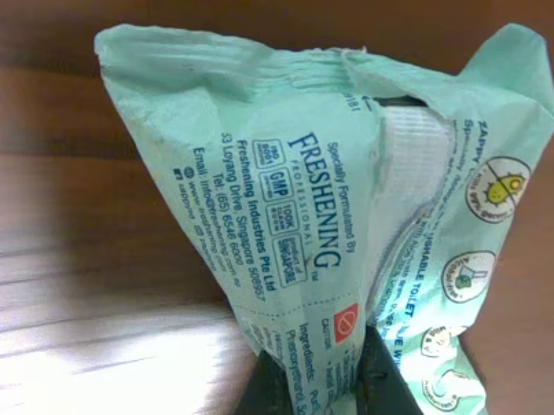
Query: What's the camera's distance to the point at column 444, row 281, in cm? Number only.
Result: 9.4
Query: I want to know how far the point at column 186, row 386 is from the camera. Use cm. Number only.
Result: 10.6
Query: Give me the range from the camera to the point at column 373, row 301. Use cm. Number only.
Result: 9.2
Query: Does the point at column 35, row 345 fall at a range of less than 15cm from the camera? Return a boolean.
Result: true
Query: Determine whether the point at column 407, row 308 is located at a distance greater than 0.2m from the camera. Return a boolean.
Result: false
